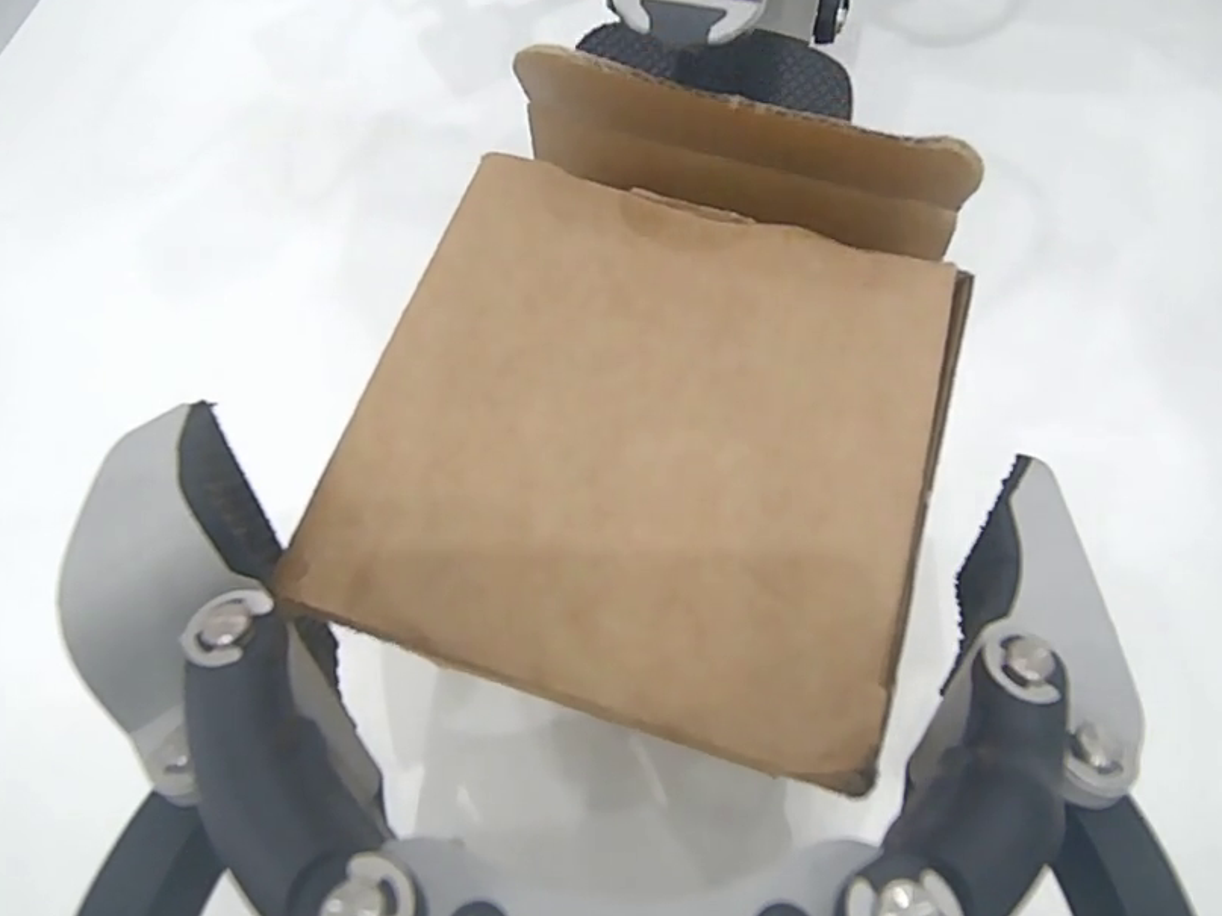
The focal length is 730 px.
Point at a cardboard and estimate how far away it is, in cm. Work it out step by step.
Location: (627, 474)
Edge pixels: (387, 348), (931, 473)
Size in pixels = sqrt((931 - 387)^2 + (473 - 348)^2) = 558 px
True size: about 8.1 cm
Distance = focal length * true size / size in pixels = 730 * 8.1 / 558 = 10.6 cm
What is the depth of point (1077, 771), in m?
0.079
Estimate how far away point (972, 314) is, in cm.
20.0
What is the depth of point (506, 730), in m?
0.160
